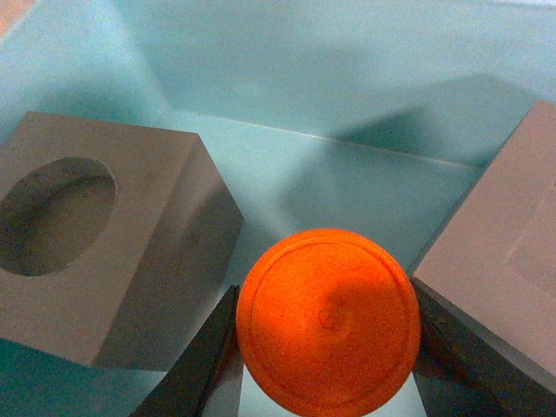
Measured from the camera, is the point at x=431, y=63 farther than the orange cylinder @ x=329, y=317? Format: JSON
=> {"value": true}
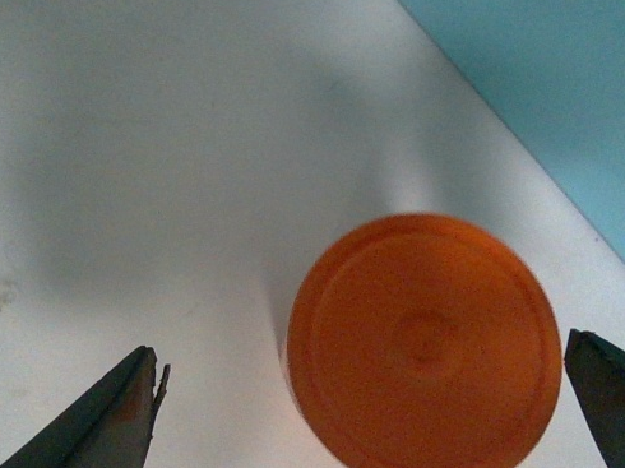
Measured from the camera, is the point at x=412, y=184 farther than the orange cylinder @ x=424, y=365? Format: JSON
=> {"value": true}
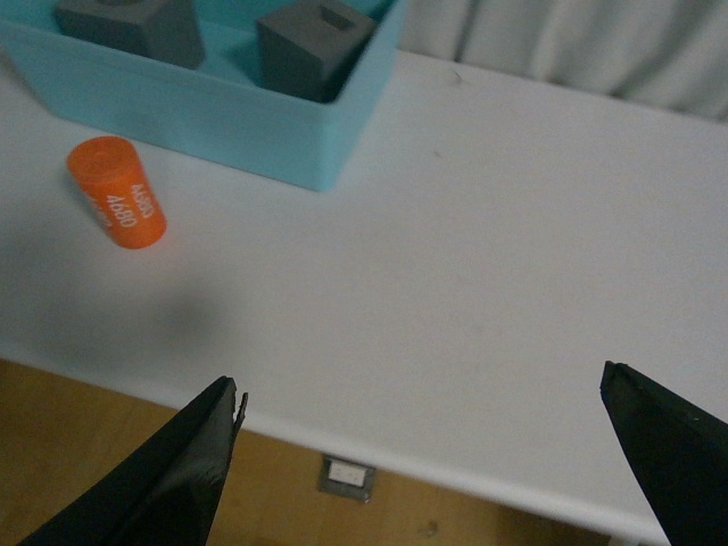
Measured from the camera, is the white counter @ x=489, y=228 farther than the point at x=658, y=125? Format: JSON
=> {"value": false}
